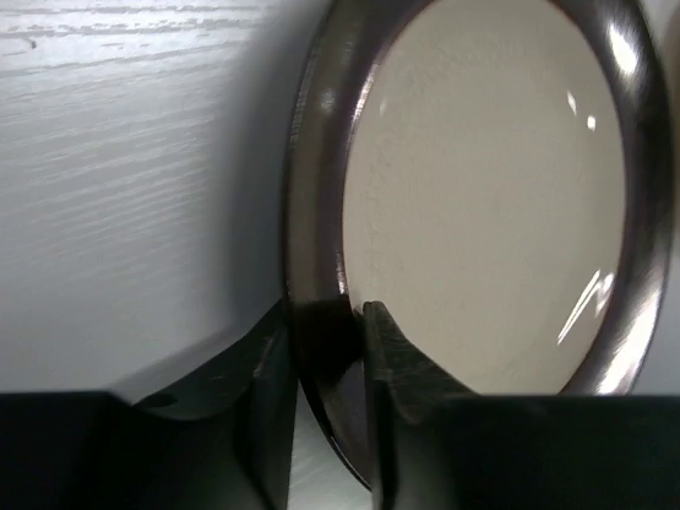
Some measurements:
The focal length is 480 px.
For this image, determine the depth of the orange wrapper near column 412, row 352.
I don't see any orange wrapper in this image.
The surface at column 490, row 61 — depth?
Approximately 179 millimeters
